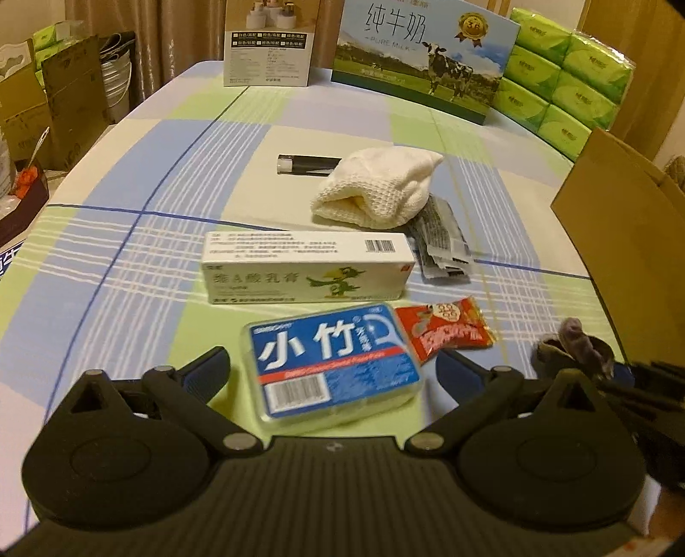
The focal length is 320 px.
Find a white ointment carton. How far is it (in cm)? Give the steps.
Location: (308, 267)
Endpoints: (201, 267), (412, 266)
Span in pixels = √((412 - 201)² + (267 - 266)²) = 211 px
Physical span ≈ 12.7 cm
Distance = focal length × physical span / span in pixels = 320 × 12.7 / 211 = 19.3 cm
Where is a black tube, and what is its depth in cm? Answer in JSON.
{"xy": [305, 164], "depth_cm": 28.8}
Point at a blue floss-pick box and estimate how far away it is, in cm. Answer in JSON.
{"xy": [335, 364], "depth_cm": 14.8}
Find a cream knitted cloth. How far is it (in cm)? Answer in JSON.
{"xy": [380, 192], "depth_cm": 21.7}
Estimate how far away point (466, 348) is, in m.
0.20
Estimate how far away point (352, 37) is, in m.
0.41
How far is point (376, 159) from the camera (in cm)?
23.9
